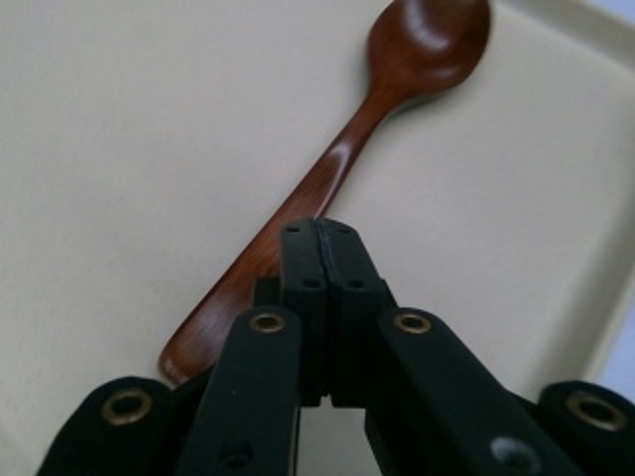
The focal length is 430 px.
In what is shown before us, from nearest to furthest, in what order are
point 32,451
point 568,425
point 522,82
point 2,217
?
1. point 568,425
2. point 32,451
3. point 2,217
4. point 522,82

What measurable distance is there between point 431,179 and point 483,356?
0.058m

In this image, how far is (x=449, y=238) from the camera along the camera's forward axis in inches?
5.38

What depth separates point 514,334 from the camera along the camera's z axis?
0.124 m

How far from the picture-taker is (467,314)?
0.410ft

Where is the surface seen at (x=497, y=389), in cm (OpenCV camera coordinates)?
(2.3, 2.0, 5.8)

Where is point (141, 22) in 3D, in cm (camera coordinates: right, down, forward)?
(-7.0, -8.6, 16.5)

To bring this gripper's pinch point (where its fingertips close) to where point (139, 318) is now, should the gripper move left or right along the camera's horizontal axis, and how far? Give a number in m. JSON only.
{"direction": "left", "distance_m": 0.046}

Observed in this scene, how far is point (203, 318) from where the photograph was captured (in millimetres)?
96

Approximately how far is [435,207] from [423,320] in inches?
2.91

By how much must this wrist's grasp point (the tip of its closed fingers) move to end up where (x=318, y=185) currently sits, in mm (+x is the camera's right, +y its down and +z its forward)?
(2, -25, 20)

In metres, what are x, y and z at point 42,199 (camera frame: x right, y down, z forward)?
(-0.084, -0.012, 0.123)

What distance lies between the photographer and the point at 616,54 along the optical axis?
188 mm

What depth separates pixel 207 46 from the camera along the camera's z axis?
0.164 m

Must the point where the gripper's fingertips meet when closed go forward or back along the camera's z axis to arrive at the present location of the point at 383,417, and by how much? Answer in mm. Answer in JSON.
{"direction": "back", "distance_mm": 40}

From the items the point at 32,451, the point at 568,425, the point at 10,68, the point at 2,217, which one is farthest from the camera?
the point at 10,68

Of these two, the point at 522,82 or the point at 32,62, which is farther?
the point at 522,82

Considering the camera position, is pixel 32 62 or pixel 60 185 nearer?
pixel 60 185

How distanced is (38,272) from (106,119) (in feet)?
0.190

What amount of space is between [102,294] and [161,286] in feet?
0.053

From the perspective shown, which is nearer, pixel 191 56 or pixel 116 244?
pixel 116 244

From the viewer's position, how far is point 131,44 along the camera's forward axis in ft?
0.521

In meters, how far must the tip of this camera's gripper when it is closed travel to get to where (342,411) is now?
0.038

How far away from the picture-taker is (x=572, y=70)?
0.605ft

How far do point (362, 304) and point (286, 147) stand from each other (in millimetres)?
83

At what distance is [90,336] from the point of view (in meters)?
0.107

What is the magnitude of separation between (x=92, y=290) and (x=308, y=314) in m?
0.070
